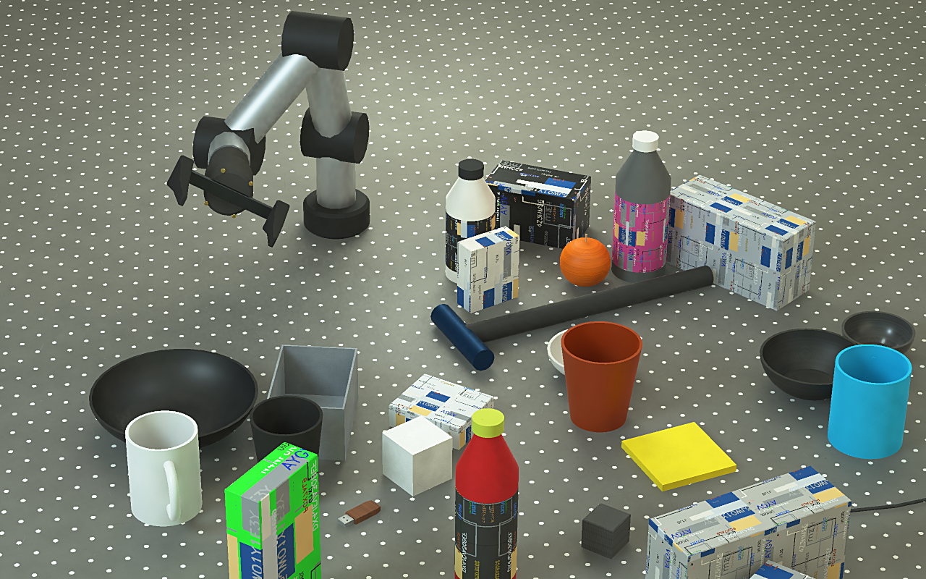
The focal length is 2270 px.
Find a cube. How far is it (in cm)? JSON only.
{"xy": [417, 455], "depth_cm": 231.2}
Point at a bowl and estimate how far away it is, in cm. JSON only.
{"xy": [879, 330], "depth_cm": 259.6}
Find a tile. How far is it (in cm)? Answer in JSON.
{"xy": [678, 456], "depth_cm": 238.5}
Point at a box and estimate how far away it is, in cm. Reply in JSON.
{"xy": [440, 407], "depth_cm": 242.6}
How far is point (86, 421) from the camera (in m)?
2.45
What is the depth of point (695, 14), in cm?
340.0
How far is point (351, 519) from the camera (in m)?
2.29
